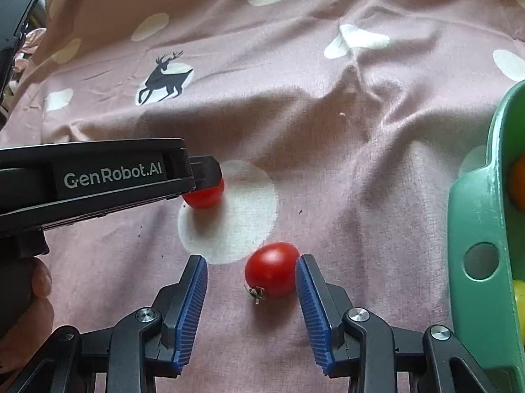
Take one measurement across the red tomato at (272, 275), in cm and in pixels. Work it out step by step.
Actual span ≈ 2.8 cm
Edge pixels: (272, 243), (272, 297)
Apparent span = 297 - 243 = 54 px
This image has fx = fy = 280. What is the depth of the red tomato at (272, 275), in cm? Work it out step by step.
Depth = focal length * actual span / apparent span = 280 * 2.8 / 54 = 14.5 cm
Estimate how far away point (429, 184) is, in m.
0.124
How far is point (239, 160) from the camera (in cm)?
19.1
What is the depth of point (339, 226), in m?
0.136
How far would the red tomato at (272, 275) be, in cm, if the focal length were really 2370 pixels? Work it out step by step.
Depth = focal length * actual span / apparent span = 2370 * 2.8 / 54 = 122.9 cm
